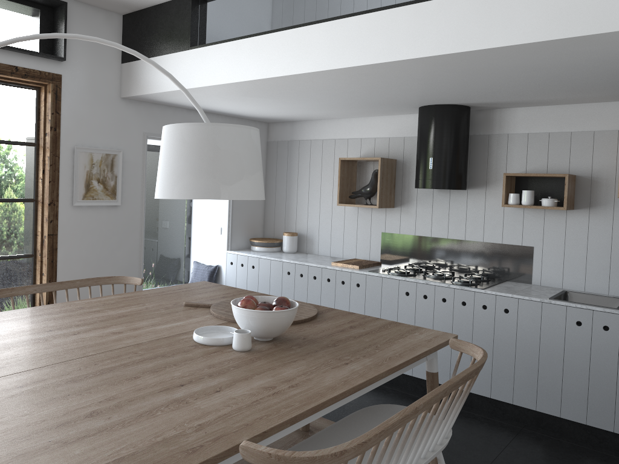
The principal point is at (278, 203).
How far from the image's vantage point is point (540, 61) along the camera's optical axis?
9.09 feet

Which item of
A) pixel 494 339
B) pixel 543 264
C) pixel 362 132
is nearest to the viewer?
pixel 494 339

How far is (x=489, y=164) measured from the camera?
4414 millimetres

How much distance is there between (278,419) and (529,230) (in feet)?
10.8

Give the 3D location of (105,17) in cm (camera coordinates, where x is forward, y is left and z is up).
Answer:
(439, 143, 153)

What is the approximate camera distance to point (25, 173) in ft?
13.4

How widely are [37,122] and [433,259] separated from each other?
3488 millimetres

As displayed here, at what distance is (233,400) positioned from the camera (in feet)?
5.73

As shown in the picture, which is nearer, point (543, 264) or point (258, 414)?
point (258, 414)

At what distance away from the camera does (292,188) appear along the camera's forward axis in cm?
576

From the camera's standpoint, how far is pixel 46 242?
4.12 metres

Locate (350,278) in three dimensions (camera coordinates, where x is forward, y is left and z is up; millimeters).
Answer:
(4619, -627, -653)

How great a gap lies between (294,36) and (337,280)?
225cm

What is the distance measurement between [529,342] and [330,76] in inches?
89.9

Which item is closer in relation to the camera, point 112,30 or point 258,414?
point 258,414

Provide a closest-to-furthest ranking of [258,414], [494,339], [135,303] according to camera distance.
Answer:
[258,414] < [135,303] < [494,339]

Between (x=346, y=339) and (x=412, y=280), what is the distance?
6.26 feet

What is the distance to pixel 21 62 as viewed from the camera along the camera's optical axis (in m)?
3.89

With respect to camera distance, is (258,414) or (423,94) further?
(423,94)

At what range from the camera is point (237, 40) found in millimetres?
3636

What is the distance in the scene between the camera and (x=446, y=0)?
8.83 feet

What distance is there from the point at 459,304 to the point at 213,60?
8.36ft

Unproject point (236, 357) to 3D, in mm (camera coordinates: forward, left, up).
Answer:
(2177, 169, -630)
